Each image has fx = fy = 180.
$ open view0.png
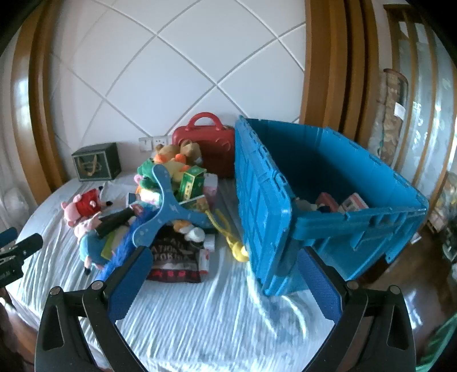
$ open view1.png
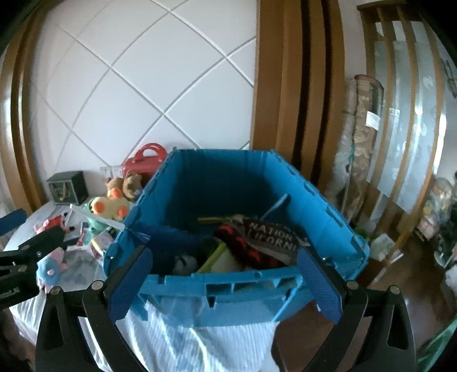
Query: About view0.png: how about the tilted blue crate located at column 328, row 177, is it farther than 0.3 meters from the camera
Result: yes
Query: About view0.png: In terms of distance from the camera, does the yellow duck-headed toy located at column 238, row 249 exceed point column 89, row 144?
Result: no
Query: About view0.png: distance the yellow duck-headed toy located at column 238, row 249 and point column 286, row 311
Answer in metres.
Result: around 0.211 meters
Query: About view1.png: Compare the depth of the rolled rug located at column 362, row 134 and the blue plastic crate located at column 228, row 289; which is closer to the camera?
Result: the blue plastic crate
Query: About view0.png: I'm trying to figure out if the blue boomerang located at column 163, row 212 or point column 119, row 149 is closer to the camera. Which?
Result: the blue boomerang located at column 163, row 212
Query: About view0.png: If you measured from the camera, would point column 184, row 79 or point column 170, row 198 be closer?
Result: point column 170, row 198
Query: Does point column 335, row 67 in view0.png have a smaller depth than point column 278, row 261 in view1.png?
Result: no
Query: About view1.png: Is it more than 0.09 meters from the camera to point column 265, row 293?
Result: yes
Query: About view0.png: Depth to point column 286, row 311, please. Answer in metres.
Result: around 0.330 meters
